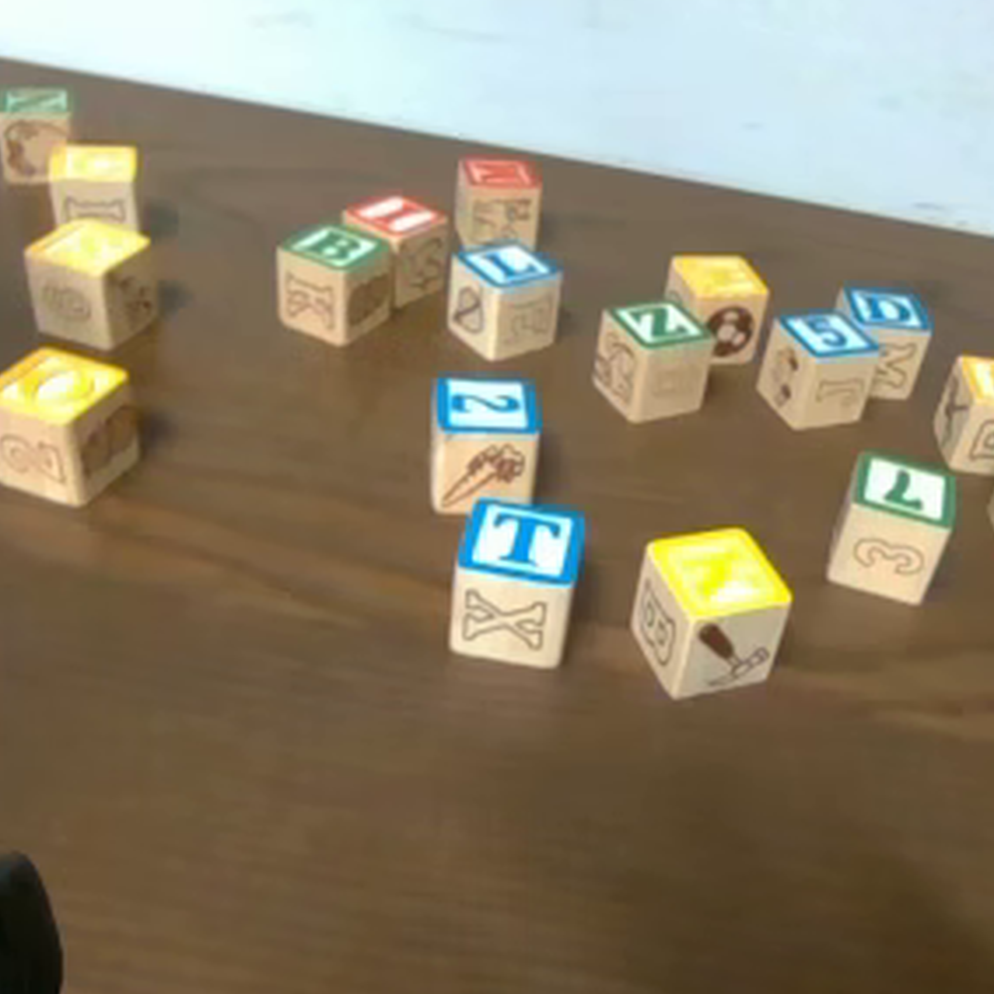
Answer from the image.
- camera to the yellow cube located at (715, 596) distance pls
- 284 millimeters
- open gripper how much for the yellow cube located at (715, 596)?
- 43 millimeters
